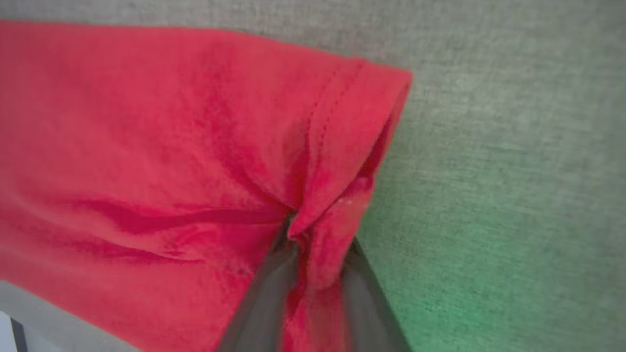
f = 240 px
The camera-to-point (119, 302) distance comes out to 11.9 cm.
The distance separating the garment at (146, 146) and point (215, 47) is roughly 4.5 cm.
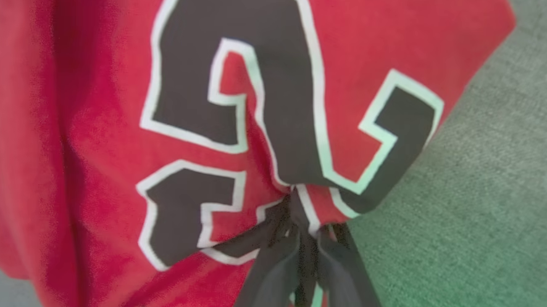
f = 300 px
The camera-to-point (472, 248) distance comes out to 8.2 cm.
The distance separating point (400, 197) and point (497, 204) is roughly 2.6 cm.
